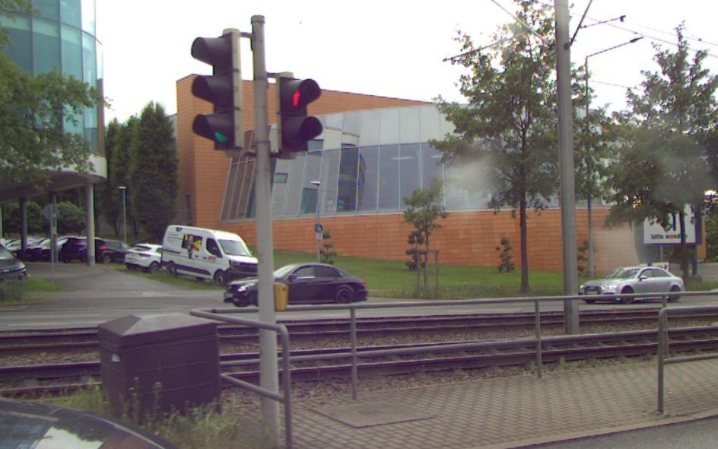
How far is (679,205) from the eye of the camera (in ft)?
142

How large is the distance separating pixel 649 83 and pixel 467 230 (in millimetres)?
14614

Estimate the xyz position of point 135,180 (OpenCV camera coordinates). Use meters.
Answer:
(-17.23, -3.23, 56.78)

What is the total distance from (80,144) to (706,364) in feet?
63.2

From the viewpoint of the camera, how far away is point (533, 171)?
3250 cm

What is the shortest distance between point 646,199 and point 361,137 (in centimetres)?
2056

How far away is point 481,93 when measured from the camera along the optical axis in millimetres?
33807

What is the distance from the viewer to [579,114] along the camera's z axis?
3399cm

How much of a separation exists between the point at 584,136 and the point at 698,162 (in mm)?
10172

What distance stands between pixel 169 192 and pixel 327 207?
47.3 ft

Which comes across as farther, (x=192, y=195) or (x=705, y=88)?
(x=192, y=195)

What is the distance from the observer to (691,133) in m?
39.9

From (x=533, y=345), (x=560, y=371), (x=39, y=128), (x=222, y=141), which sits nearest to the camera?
(x=222, y=141)

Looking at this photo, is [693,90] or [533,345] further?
[693,90]

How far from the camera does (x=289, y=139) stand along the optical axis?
555 cm

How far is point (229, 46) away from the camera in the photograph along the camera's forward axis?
5355 mm

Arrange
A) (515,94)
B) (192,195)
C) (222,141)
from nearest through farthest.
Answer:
1. (222,141)
2. (515,94)
3. (192,195)

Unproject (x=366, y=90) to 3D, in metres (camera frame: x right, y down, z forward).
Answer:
(0.69, -12.22, 71.79)

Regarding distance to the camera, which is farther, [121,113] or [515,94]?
[121,113]

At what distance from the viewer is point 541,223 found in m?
51.3

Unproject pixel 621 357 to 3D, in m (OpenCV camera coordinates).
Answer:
(3.56, 1.74, 10.36)

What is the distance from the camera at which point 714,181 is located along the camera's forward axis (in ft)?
131

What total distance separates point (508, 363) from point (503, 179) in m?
28.7
